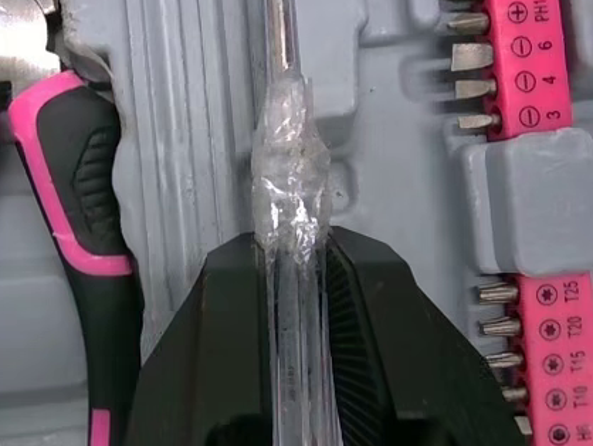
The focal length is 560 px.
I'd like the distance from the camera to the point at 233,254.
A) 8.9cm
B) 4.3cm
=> A) 8.9cm
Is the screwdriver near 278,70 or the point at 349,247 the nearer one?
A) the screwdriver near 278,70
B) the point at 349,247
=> B) the point at 349,247
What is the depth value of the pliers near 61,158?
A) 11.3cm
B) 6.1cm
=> A) 11.3cm
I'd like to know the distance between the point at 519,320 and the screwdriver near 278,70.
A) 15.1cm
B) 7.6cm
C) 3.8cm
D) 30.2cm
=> B) 7.6cm
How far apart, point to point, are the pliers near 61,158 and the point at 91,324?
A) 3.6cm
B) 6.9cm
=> A) 3.6cm
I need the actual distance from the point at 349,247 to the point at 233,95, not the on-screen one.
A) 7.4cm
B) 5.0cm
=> B) 5.0cm
